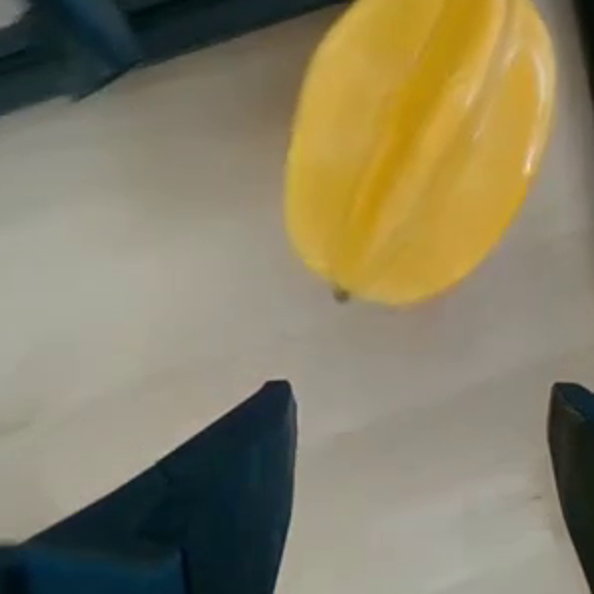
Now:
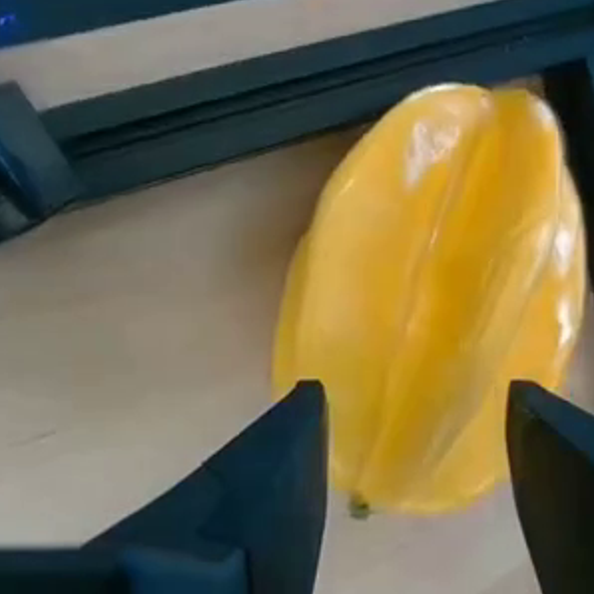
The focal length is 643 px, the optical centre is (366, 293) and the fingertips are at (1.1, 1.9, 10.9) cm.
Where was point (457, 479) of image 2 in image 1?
[425, 268]
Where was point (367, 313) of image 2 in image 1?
[343, 144]
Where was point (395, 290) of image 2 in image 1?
[366, 132]
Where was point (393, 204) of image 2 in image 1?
[369, 59]
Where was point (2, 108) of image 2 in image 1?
out of view
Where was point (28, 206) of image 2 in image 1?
[106, 66]
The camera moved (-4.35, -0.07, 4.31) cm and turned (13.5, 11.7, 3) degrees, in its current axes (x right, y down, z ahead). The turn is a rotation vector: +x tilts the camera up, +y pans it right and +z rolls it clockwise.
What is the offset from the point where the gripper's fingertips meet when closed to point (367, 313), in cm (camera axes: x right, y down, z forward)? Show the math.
Same point in image 1: (343, 144)
Lens distortion: small
With the camera's turn undone = (343, 144) rotated by (-13.5, -11.7, -3) degrees = (207, 301)
Parallax in x = 207 − 367 = -160 px
Pixels from centre = 207 − 366 = -159 px
Depth = (focal length × move right − pixels from centre × move ahead) ÷ parallax = (643 × (-4.35) − (-159) × 4.31) ÷ (-160) = (-2797.05 − (-685.29)) ÷ (-160) = -2111.76 ÷ (-160) = 13.2 cm
Right of the camera = (x − centre x) × depth ÷ focal length = (367 − 366) × 13.2 ÷ 643 = 0.0 cm
Down from the camera = (y − centre y) × depth ÷ focal length = (313 − 293) × 13.2 ÷ 643 = 0.4 cm
Offset = (right, down, depth) − fingertips = (0.0, 0.4, 13.2) − (1.1, 1.9, 10.9) = (-1.1, -1.5, 2.3) cm
Between the fingers? no
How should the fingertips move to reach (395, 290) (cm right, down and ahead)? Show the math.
Same point in image 1: (366, 132)
Lens distortion: small
With the camera's turn undone = (366, 132) rotated by (-13.5, -11.7, -3) degrees = (230, 289)
Parallax in x = 230 − 395 = -165 px
Pixels from centre = 230 − 366 = -136 px
Depth = (focal length × move right − pixels from centre × move ahead) ÷ parallax = (643 × (-4.35) − (-136) × 4.31) ÷ (-165) = (-2797.05 − (-586.16)) ÷ (-165) = -2210.89 ÷ (-165) = 13.4 cm
Right of the camera = (x − centre x) × depth ÷ focal length = (395 − 366) × 13.4 ÷ 643 = 0.6 cm
Down from the camera = (y − centre y) × depth ÷ focal length = (290 − 293) × 13.4 ÷ 643 = -0.1 cm
Offset = (right, down, depth) − fingertips = (0.6, -0.1, 13.4) − (1.1, 1.9, 10.9) = (-0.5, -2.0, 2.5) cm
Between the fingers? no
